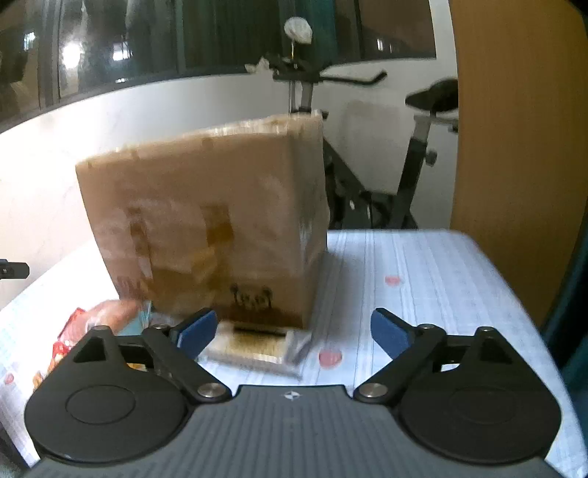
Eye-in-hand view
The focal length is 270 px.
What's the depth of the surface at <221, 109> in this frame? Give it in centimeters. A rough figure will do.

128

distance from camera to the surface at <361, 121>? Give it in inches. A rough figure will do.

50

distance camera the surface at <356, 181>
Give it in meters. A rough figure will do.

1.13

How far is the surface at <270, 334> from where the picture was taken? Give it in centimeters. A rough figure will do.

27

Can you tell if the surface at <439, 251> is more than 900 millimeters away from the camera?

No

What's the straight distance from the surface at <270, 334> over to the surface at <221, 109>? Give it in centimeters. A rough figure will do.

134

